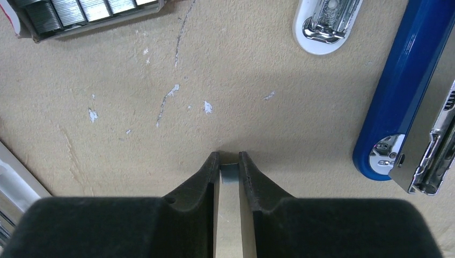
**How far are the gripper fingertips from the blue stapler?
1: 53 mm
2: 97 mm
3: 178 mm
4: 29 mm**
2

